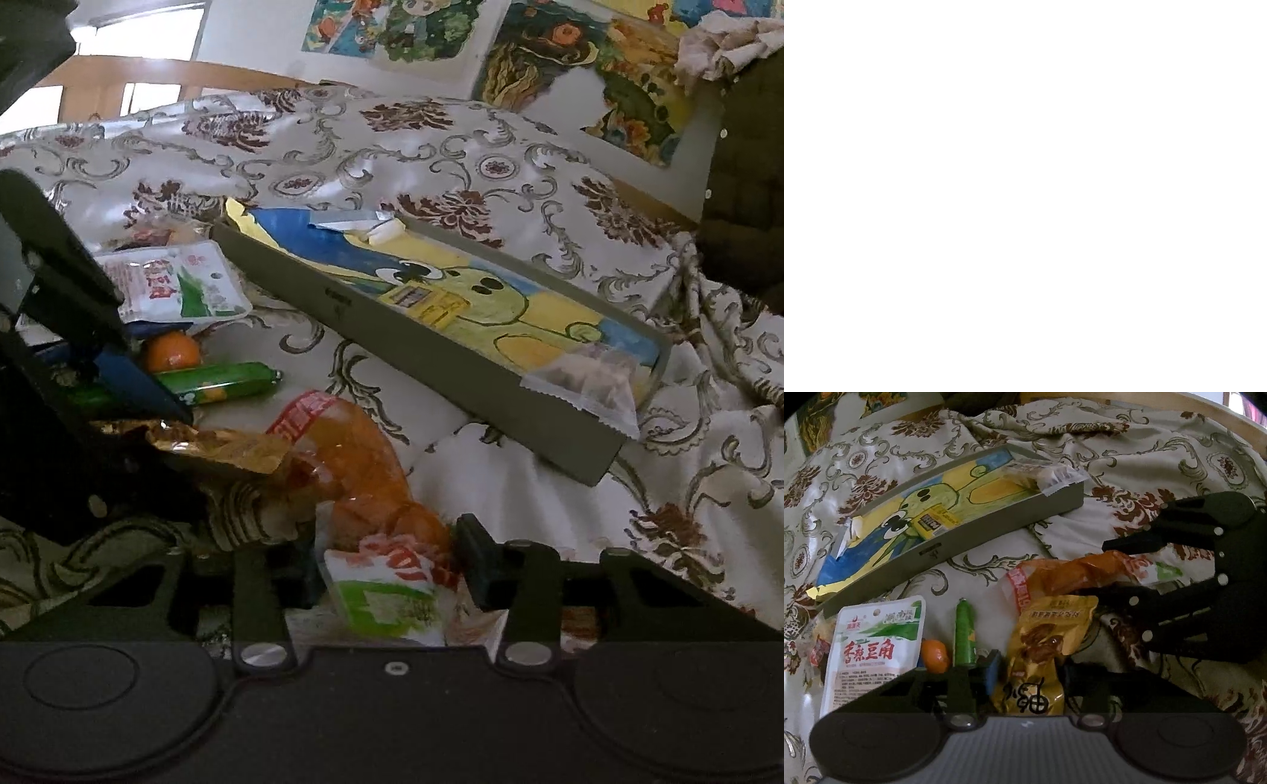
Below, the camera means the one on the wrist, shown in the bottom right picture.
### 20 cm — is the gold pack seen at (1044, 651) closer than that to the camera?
Yes.

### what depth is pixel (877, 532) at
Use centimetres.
30.1 cm.

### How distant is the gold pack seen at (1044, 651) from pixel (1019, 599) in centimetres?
5.5 cm.

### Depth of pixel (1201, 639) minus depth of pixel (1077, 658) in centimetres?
-6.5 cm.

